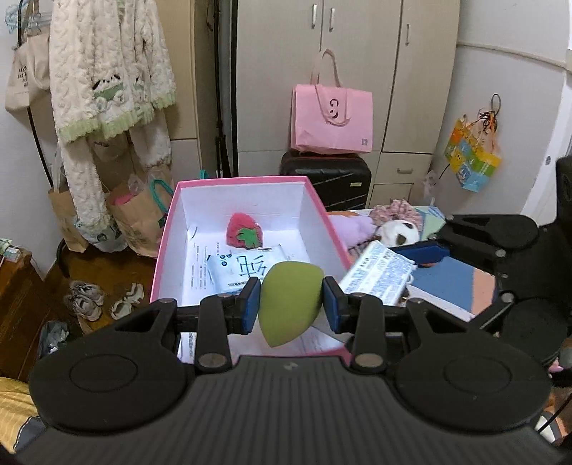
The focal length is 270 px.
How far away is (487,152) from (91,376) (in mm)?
1135

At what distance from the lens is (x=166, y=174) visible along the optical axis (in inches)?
41.54

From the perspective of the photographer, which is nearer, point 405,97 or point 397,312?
point 397,312

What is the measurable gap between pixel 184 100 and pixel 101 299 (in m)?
0.965

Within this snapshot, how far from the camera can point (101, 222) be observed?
0.726 metres

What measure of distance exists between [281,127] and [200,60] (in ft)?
1.571

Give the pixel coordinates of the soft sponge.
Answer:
(289,302)

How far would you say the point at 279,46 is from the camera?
850mm

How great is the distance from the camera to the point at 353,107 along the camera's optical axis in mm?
948

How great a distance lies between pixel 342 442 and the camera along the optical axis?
0.034 meters

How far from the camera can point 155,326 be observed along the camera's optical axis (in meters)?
0.076

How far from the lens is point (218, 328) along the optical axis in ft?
0.262

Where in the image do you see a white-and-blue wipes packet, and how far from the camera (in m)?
(232,270), 0.356 m

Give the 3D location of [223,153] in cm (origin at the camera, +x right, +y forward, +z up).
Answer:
(-33.2, 129.9, 34.4)

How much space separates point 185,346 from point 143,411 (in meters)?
0.280

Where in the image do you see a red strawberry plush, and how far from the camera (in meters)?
(244, 231), 0.401 meters

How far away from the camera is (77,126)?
1.640 ft

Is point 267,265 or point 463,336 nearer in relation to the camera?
point 463,336

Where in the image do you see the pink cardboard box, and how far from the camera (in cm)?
(164, 247), 28.0 cm

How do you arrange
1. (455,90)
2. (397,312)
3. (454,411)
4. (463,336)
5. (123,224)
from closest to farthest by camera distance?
(454,411) → (463,336) → (397,312) → (123,224) → (455,90)

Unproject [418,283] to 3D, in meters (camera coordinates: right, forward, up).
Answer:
(0.209, 0.388, -0.100)
